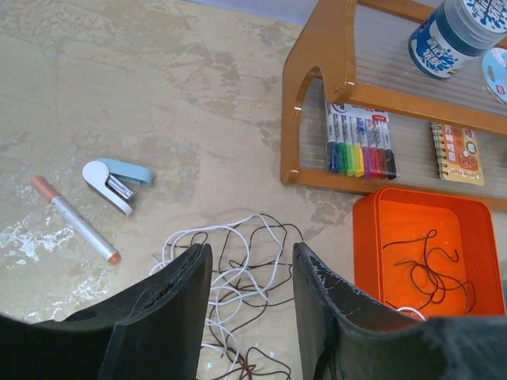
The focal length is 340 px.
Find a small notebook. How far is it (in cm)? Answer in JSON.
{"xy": [455, 142], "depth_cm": 52.4}
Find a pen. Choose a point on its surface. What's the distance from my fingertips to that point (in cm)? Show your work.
Where the fingertips would meet: pixel (250, 250), depth ≈ 14.8 cm
Pen: pixel (45, 189), depth ≈ 35.7 cm
Forward = object depth - fingertip depth = 35.7 - 14.8 = 20.9 cm
Right of the fingertips ≈ -22.8 cm
Down from the fingertips ≈ -2.9 cm
Straight-line distance = √(forward² + right² + down²) = √(20.9² + (-22.8)² + (-2.9)²) = 31.1 cm
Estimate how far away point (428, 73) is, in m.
0.359
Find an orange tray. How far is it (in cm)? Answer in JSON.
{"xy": [398, 214], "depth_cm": 48.9}
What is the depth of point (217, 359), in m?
0.370
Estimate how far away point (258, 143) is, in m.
0.455
